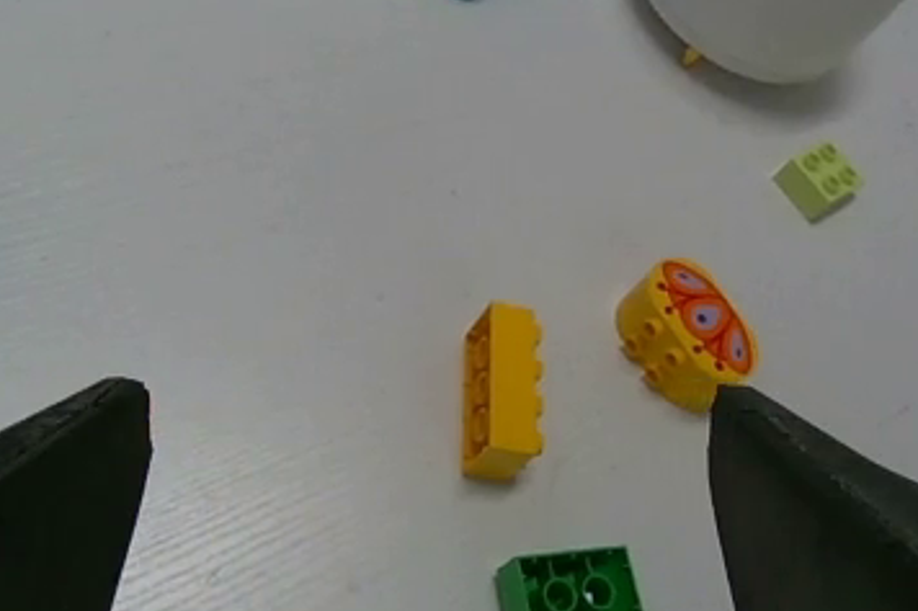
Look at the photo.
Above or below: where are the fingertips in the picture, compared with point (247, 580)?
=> above
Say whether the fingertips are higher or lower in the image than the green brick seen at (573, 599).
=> higher
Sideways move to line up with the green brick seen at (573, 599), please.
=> 46 millimetres right
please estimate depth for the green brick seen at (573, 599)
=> 369 millimetres
